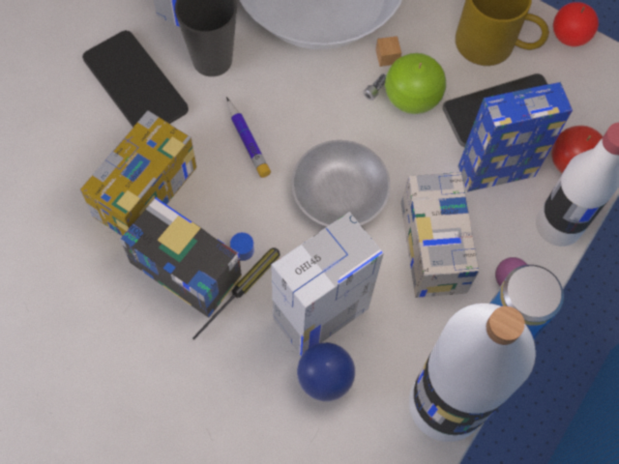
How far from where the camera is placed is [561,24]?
1222mm

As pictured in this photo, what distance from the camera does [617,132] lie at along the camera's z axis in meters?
0.939

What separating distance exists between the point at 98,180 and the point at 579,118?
2.077ft

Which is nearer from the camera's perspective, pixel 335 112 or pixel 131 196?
pixel 131 196

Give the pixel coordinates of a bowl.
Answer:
(340, 182)

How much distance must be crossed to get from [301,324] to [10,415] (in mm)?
358

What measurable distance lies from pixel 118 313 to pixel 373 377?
31.4 cm

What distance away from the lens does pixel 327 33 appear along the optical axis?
1251 millimetres

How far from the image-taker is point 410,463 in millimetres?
1028

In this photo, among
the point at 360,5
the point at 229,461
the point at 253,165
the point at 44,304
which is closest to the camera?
the point at 229,461

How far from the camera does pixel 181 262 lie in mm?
1034

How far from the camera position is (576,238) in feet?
3.684

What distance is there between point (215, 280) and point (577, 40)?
1.958 ft

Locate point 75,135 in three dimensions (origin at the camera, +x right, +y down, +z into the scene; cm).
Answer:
(-30.4, -12.5, 118.2)

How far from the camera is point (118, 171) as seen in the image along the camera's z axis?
1073 mm

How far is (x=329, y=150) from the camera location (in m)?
1.163

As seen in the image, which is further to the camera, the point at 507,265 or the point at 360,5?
the point at 360,5

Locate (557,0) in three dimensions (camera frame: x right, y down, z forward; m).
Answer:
(0.668, -0.623, 2.444)
